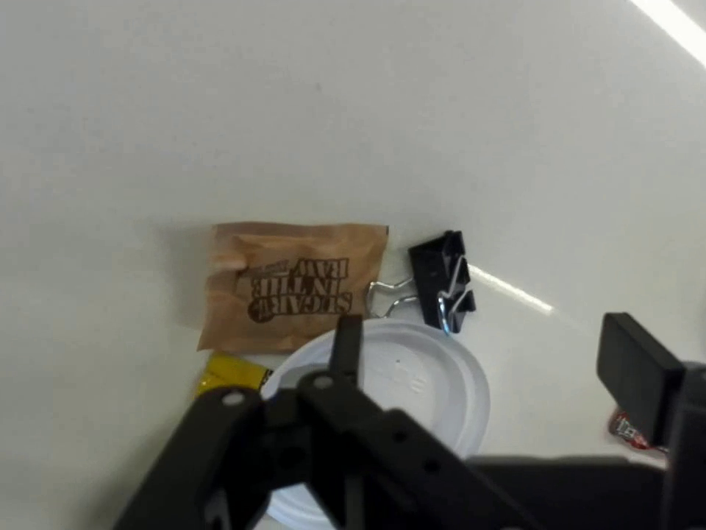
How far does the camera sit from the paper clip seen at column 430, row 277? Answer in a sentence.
The depth at the paper clip seen at column 430, row 277 is 0.190 m.
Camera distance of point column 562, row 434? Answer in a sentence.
The distance between the camera and point column 562, row 434 comes out to 0.237 m.
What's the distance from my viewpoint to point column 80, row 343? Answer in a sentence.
The depth at point column 80, row 343 is 0.179 m.
